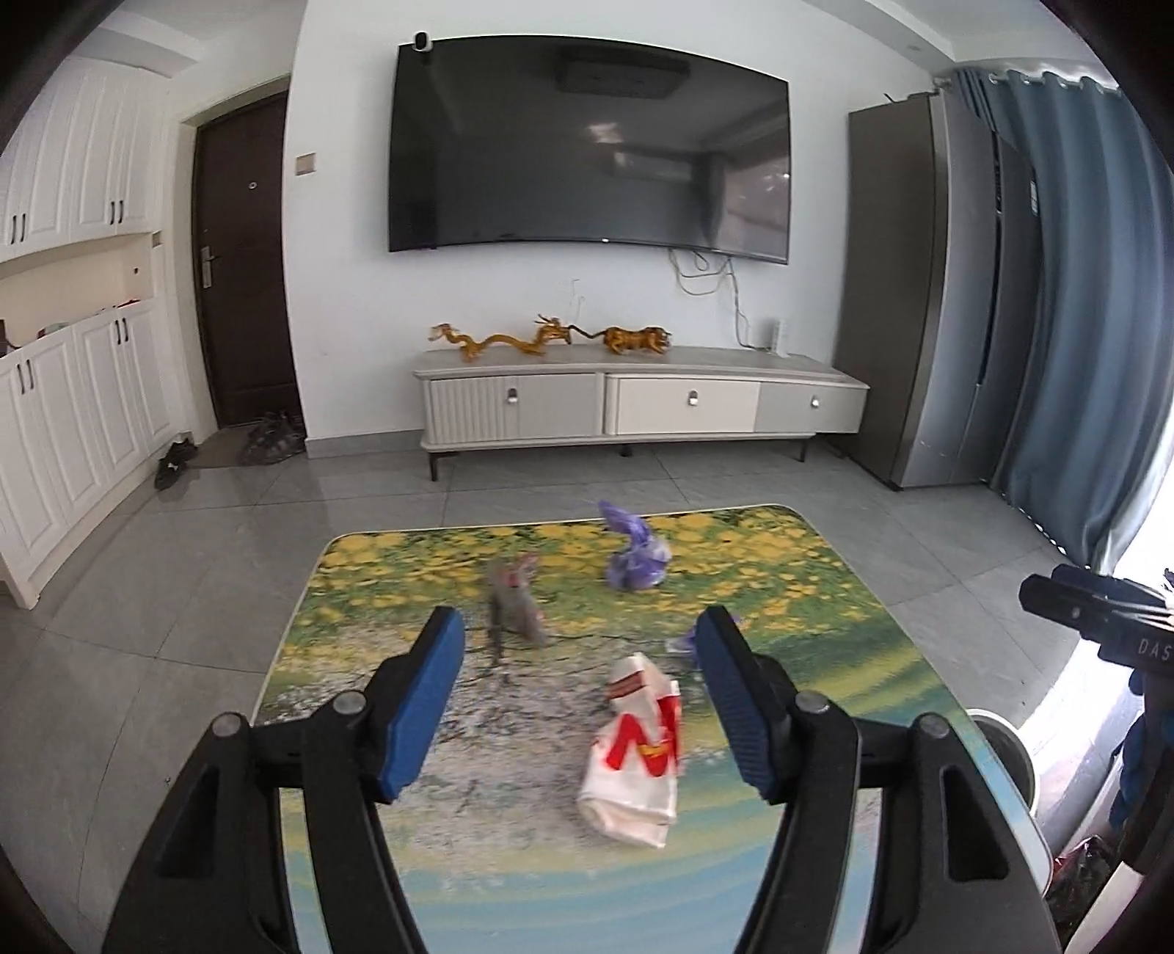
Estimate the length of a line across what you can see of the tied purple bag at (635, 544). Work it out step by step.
Physical size: about 7.2 cm
Endpoints: (633, 514), (640, 589)
Apparent size = sqrt((640 - 633)^2 + (589 - 514)^2) = 75 px
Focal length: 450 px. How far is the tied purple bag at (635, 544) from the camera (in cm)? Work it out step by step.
Distance from the camera = focal length * physical size / apparent size = 450 * 7.2 / 75 = 43.2 cm
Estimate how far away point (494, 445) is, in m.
1.525
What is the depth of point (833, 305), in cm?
175.3
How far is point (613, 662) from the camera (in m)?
0.348
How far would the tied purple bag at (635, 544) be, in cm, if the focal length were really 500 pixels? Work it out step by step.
Distance from the camera = focal length * physical size / apparent size = 500 * 7.2 / 75 = 48.0 cm
